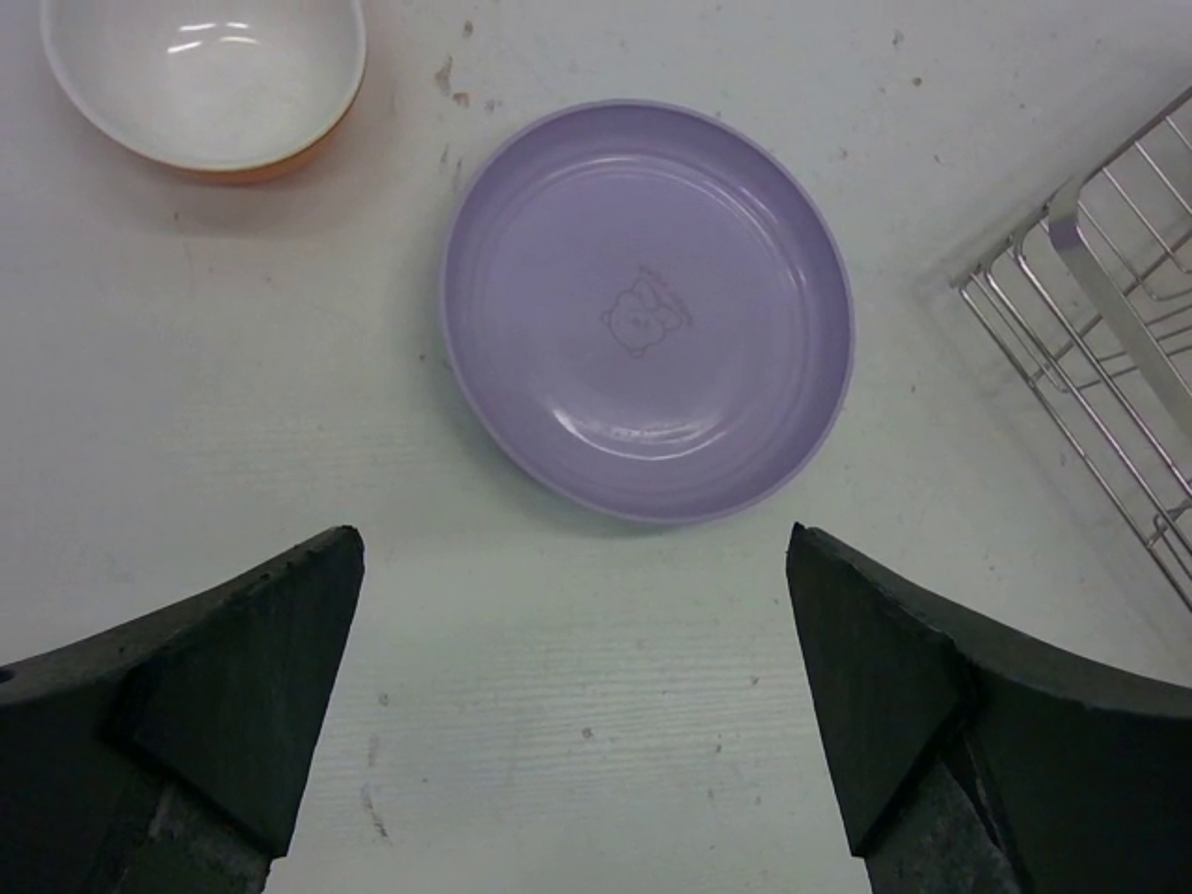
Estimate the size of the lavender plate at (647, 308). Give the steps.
Physical size: about 19.5 cm
Edge pixels: (647, 103), (647, 520)
Size in pixels = 520 - 103 = 417 px
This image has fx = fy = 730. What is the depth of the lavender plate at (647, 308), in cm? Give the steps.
Distance from the camera = focal length * physical size / size in pixels = 730 * 19.5 / 417 = 34.1 cm
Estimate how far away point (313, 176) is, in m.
0.336
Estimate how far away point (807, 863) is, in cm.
35.0
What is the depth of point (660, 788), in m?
0.339
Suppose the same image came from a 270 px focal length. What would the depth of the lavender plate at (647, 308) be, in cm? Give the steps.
Distance from the camera = focal length * physical size / size in pixels = 270 * 19.5 / 417 = 12.6 cm
